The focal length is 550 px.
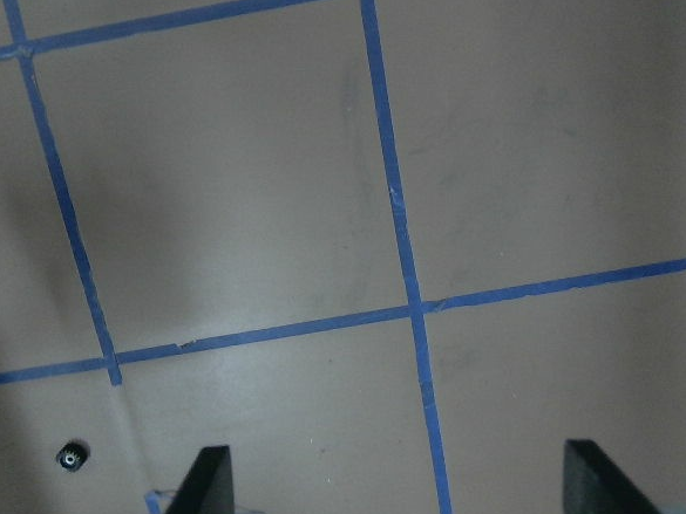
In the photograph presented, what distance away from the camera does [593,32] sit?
0.375 meters

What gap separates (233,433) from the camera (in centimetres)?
45.1

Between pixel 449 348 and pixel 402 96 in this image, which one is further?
pixel 449 348

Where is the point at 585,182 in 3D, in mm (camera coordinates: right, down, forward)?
(179, -55, 399)

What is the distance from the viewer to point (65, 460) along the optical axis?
452mm

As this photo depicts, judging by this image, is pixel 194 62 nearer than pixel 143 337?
Yes

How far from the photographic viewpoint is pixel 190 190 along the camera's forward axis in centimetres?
40.6

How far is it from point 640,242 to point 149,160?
14.63 inches

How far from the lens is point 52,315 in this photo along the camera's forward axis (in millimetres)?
431

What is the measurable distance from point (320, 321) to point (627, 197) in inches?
9.82

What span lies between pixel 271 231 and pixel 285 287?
0.045 metres

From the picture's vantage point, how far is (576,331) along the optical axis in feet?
1.397

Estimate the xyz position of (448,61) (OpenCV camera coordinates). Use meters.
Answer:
(0.074, -0.137, 0.381)

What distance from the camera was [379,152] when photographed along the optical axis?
397mm

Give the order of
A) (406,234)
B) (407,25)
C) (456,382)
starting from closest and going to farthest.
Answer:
(407,25)
(406,234)
(456,382)

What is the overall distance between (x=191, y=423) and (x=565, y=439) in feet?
1.013

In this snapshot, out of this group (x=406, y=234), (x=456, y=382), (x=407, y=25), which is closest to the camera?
(x=407, y=25)

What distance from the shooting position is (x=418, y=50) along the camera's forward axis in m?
0.380

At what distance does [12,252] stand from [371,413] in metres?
0.306

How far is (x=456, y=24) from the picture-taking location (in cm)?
37.6

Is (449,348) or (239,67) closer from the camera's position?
(239,67)

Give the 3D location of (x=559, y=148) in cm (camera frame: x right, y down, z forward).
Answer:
(15.8, -7.9, 39.4)

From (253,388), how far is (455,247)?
0.643 feet
